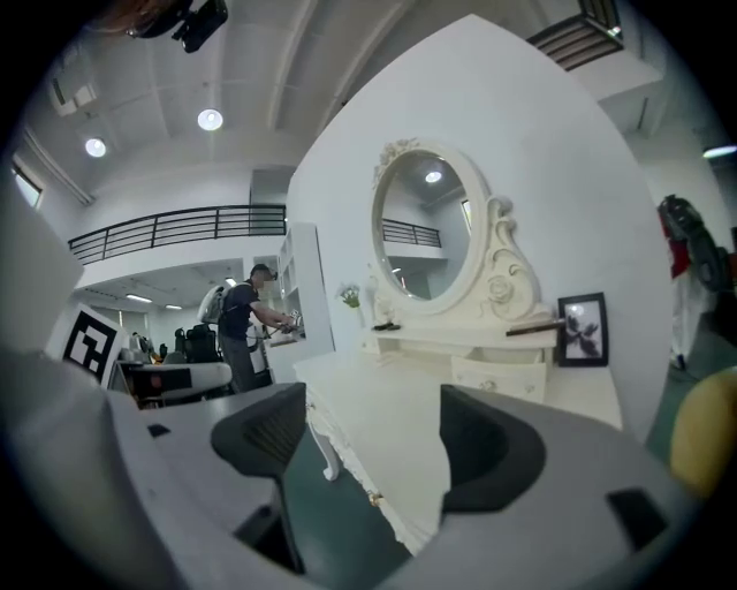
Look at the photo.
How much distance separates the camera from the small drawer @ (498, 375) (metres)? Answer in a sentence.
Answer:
The distance from the camera to the small drawer @ (498, 375) comes out to 0.23 m.
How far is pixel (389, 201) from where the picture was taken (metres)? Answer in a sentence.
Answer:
The distance between the lens and pixel (389, 201) is 0.72 m.
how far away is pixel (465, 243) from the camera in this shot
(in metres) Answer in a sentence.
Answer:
From the look of it, pixel (465, 243) is 0.47 m from the camera.
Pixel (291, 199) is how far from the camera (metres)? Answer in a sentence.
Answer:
The distance from the camera to pixel (291, 199) comes out to 2.85 m.
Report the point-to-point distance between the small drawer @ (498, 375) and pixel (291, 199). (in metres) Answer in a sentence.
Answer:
The actual distance between the small drawer @ (498, 375) and pixel (291, 199) is close to 3.68 m.
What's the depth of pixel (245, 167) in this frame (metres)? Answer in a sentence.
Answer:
The estimated depth of pixel (245, 167) from the camera is 3.10 m.
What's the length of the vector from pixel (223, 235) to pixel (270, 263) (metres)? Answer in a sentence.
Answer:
The distance from pixel (223, 235) to pixel (270, 263) is 1.17 m.
